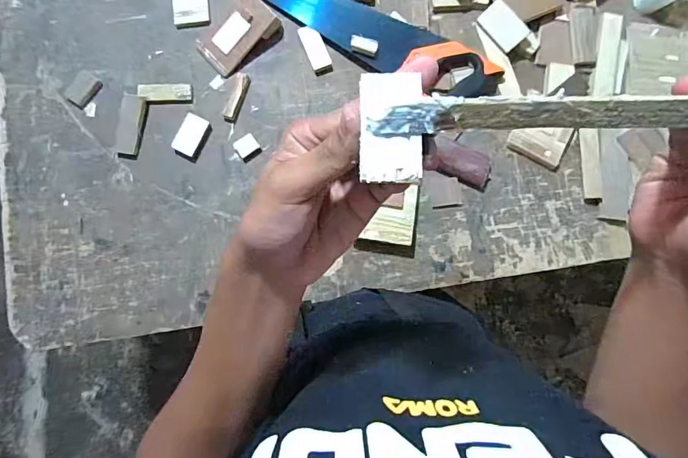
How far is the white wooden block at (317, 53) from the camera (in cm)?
73.4
